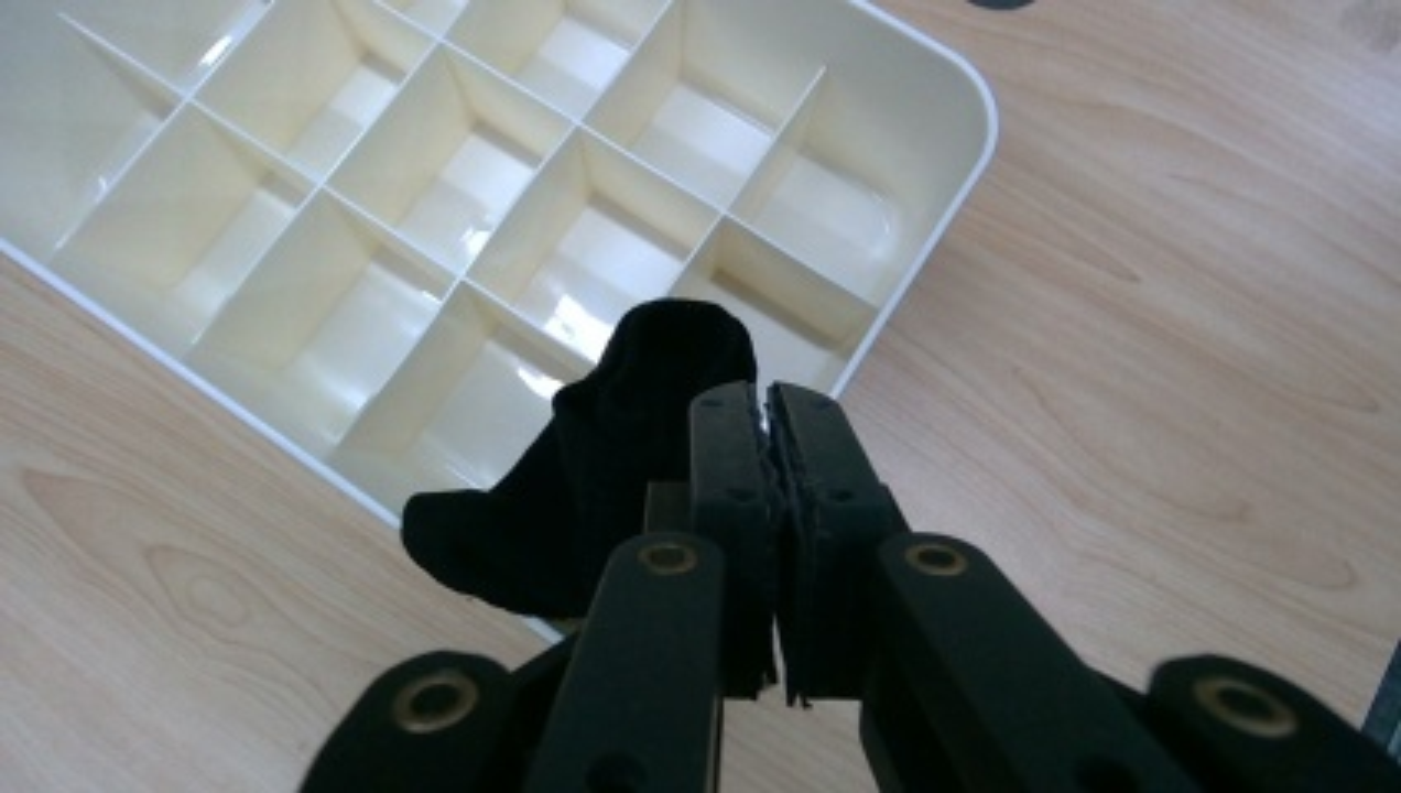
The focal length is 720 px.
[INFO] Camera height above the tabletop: 26.4 centimetres
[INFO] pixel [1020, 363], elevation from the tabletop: 0.0 centimetres
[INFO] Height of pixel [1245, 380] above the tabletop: 0.0 centimetres
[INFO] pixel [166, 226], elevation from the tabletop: 2.4 centimetres
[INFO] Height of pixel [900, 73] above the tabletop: 6.3 centimetres
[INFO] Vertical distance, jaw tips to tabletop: 15.2 centimetres
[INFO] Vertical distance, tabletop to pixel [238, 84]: 3.9 centimetres
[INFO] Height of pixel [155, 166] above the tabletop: 4.2 centimetres
